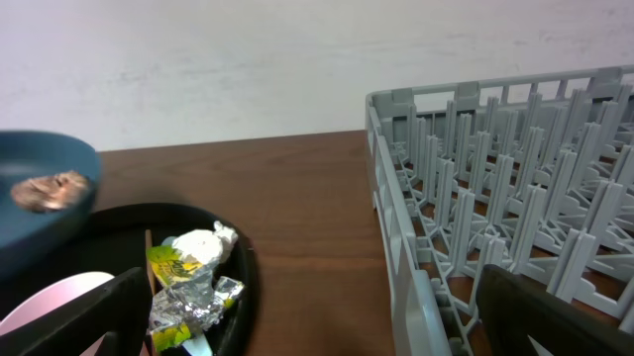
sensor-to-point (x=451, y=282) distance:
28.1 centimetres.
point (x=83, y=97) distance from viewpoint:
62.5 centimetres.
point (x=248, y=292) distance to camera:
28.6 centimetres.
